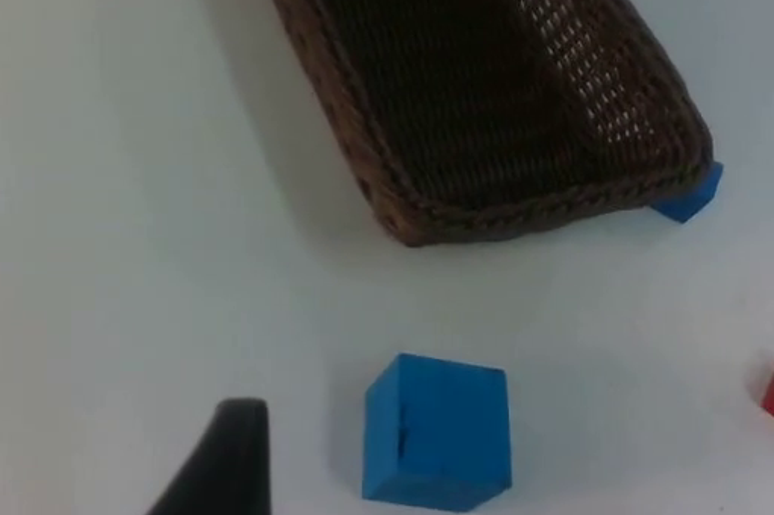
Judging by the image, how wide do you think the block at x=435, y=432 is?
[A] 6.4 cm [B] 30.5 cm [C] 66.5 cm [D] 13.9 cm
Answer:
[A] 6.4 cm
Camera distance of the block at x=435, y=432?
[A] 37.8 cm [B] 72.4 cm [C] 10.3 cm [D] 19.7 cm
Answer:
[A] 37.8 cm
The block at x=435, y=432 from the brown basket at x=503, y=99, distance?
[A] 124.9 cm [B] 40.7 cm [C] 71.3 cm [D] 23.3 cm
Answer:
[D] 23.3 cm
